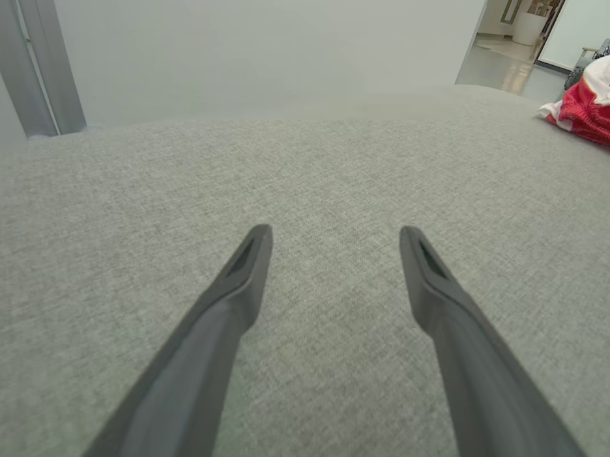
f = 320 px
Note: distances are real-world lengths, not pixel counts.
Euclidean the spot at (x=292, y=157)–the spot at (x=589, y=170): 26 centimeters
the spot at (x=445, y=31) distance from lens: 78 centimeters
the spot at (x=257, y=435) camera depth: 8 centimeters
